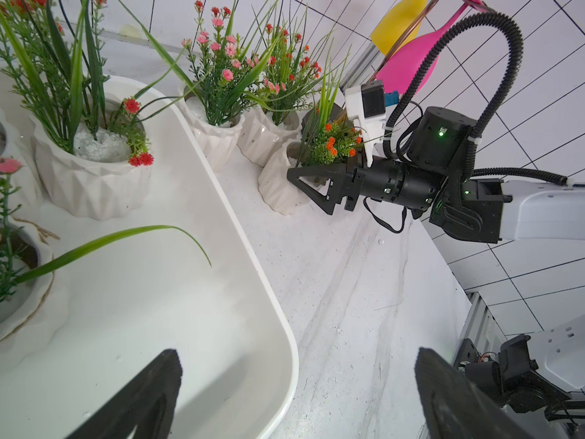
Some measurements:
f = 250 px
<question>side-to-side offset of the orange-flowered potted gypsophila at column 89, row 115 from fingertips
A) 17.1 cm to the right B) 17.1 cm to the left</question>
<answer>B</answer>
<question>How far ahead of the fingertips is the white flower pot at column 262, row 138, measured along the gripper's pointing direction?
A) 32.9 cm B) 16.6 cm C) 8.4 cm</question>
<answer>A</answer>
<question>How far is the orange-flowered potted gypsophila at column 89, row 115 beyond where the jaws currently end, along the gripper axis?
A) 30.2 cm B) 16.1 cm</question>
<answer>B</answer>
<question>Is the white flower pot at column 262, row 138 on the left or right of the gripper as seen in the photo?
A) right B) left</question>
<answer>B</answer>
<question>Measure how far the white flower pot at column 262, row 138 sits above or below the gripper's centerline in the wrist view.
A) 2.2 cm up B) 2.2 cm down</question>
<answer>A</answer>
